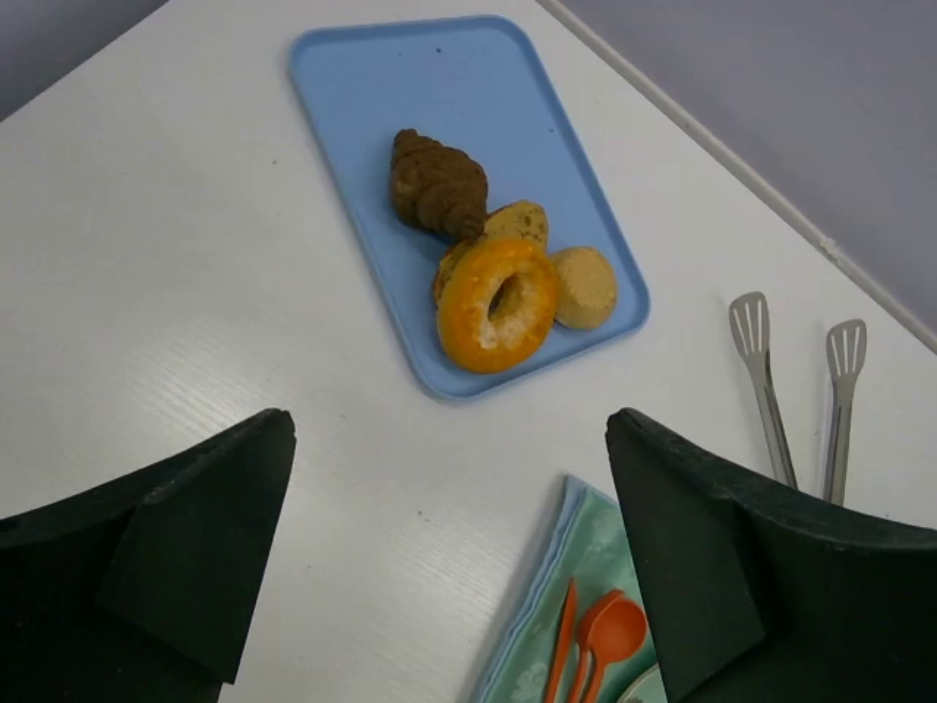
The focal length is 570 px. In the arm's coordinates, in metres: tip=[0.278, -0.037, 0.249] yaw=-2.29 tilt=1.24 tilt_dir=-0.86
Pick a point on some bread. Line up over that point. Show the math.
Bread: at (586, 284)
Spot straight below the gripper: (321, 497)
Error right in the image ≈ 0.173 m
Error up in the image ≈ 0.154 m
Image right, in the arm's axes = (cos(yaw), sin(yaw)) = (cos(-2.29), sin(-2.29)) = (-0.659, -0.752)
Image up, in the arm's axes = (-sin(yaw), cos(yaw)) = (0.752, -0.659)
Move = error right · image right + error up · image up = 0.173 · (-0.659, -0.752) + 0.154 · (0.752, -0.659) = (0.002, -0.232) m
Target = tip + move = (0.278, -0.037) + (0.002, -0.232) = (0.280, -0.269) m
Length of the move = √(0.002² + (-0.232)²) = 0.232 m
Lined up before the move (within 0.02 m)? 0.232 ≥ 0.02, so no
